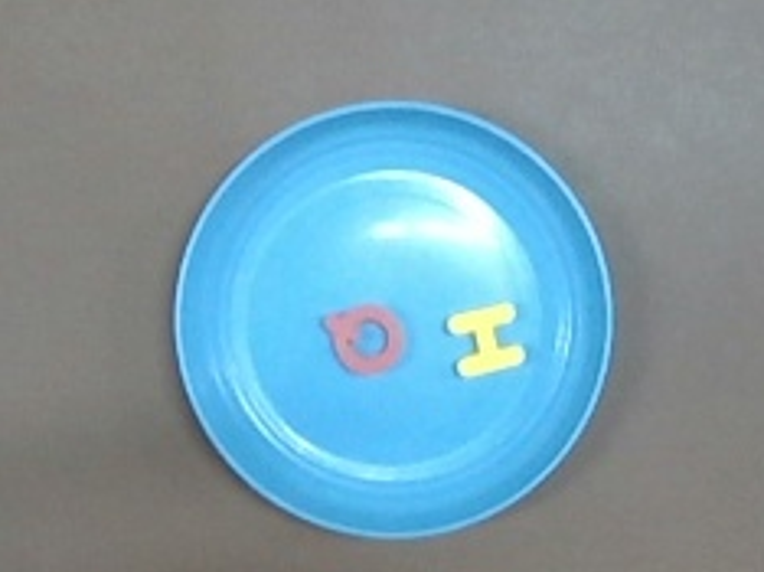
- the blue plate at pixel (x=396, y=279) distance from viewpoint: 58.7 cm
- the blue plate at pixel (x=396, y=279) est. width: 19.7 cm
